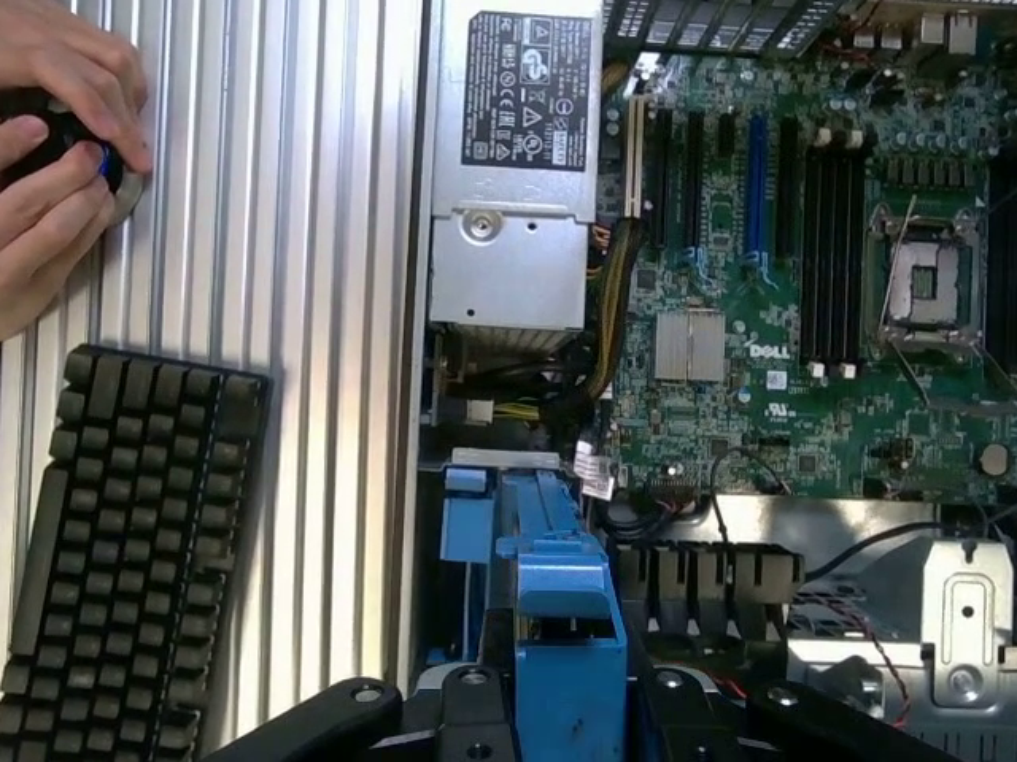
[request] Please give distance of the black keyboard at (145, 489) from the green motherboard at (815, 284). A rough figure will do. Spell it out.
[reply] forty-three centimetres
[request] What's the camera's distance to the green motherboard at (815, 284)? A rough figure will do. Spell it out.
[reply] forty centimetres
